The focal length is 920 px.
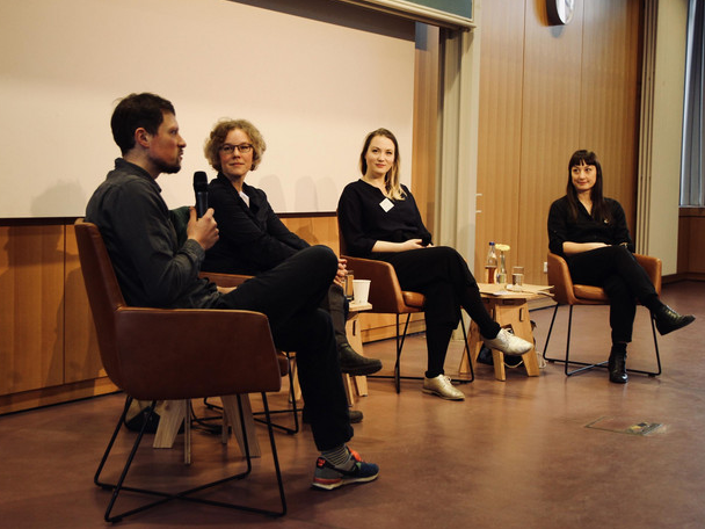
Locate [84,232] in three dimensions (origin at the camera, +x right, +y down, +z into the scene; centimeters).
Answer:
(-78, -9, 264)

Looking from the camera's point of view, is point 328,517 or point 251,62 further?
point 251,62

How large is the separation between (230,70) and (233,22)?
25 centimetres

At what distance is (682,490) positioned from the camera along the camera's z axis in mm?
3092

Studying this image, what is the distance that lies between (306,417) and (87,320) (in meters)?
1.14

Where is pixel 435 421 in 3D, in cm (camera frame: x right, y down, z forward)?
(36, 68, 398)

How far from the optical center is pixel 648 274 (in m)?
5.45

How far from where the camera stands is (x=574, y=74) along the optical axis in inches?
330

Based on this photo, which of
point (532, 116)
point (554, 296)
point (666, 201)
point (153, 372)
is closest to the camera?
point (153, 372)

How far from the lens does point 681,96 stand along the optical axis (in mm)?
10172

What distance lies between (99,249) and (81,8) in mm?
1742

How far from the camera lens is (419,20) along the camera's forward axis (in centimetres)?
574

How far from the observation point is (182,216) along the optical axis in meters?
3.48

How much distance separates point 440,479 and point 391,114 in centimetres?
328

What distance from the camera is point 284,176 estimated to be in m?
5.14

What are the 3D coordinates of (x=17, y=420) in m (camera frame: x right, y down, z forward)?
(-1.39, 0.65, 3.78)

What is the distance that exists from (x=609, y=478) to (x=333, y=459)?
981mm

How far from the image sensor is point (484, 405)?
4.33m

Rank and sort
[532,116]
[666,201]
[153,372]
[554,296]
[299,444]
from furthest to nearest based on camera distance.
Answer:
[666,201]
[532,116]
[554,296]
[299,444]
[153,372]

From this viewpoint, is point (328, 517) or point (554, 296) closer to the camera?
point (328, 517)

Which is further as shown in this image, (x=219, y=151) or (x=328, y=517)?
(x=219, y=151)

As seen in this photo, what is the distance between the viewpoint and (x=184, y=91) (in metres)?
4.44

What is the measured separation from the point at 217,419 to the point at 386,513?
132 centimetres
